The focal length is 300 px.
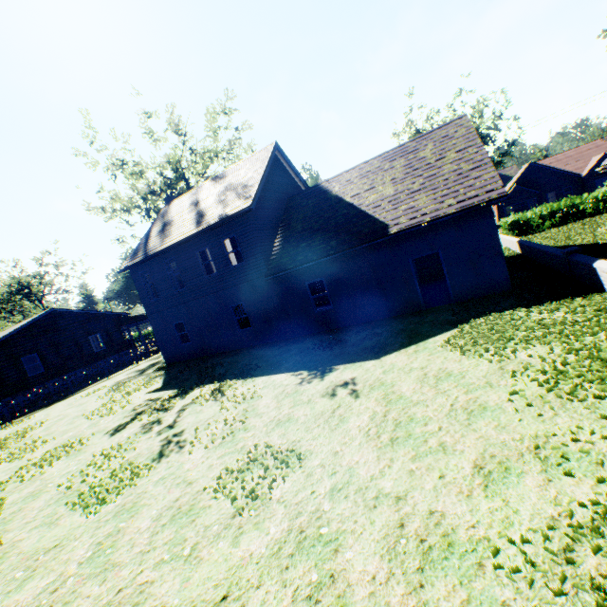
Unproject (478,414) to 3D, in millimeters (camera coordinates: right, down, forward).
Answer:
(2903, 1849, 5035)

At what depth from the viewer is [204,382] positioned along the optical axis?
1277 centimetres

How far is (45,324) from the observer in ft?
83.0

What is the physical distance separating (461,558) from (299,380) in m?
6.55

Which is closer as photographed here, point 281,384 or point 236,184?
point 281,384

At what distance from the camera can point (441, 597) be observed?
2.74 meters

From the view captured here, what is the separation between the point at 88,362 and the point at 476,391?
31525mm

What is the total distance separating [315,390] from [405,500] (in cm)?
446

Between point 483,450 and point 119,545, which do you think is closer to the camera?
point 483,450

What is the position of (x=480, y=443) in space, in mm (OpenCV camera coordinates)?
(2568, 2031, 4406)

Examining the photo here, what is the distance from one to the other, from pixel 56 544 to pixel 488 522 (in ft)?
22.6

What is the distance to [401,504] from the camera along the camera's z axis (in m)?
3.83

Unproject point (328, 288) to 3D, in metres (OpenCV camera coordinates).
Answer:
(1.19, -0.70, 14.42)

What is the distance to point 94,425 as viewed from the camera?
38.9 ft

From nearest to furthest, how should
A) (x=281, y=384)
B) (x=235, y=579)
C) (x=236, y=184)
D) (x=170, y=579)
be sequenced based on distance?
(x=235, y=579), (x=170, y=579), (x=281, y=384), (x=236, y=184)

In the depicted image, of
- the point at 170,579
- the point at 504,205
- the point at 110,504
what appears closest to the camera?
the point at 170,579

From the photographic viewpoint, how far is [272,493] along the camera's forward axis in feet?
15.7

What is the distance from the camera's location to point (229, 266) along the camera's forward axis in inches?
652

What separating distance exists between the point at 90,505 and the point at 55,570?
162 cm

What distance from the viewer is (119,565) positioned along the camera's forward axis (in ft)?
14.3

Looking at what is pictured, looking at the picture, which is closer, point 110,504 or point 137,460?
point 110,504

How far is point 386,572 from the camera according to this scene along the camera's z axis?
3.10 m

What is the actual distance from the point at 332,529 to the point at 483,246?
11085 mm
